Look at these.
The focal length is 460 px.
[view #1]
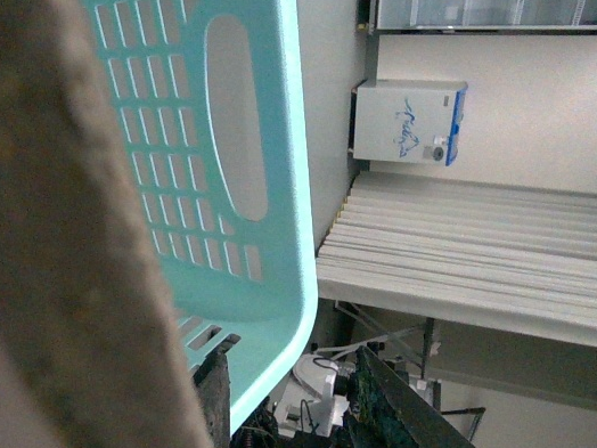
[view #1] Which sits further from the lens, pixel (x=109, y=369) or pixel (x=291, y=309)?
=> pixel (x=291, y=309)
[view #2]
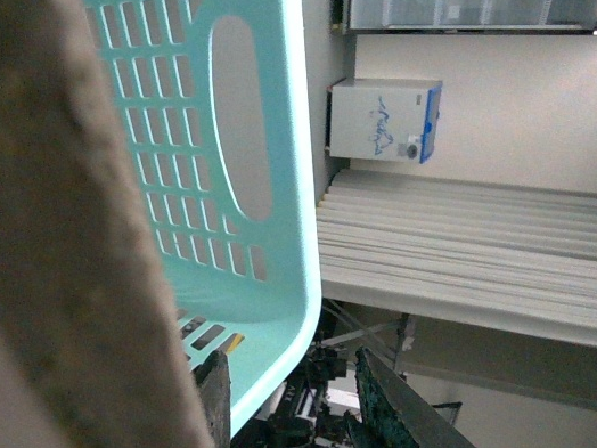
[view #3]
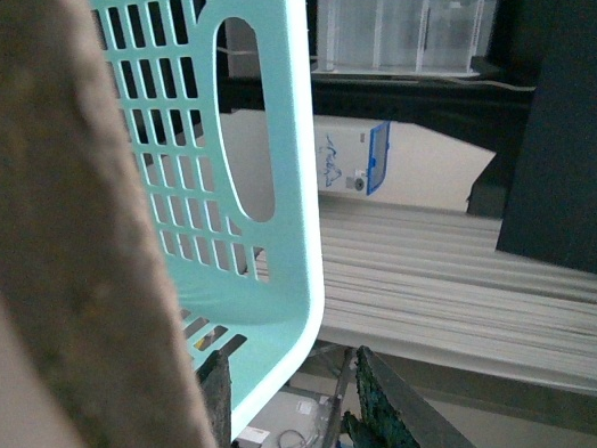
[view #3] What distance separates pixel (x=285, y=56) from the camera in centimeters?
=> 21.3 centimetres
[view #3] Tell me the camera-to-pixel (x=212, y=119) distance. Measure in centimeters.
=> 22.7 centimetres
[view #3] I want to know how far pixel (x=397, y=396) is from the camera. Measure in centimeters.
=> 7.7 centimetres
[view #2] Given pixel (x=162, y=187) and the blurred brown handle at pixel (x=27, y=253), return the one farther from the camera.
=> pixel (x=162, y=187)
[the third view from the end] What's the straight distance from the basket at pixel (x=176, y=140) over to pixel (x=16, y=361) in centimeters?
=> 21.6 centimetres
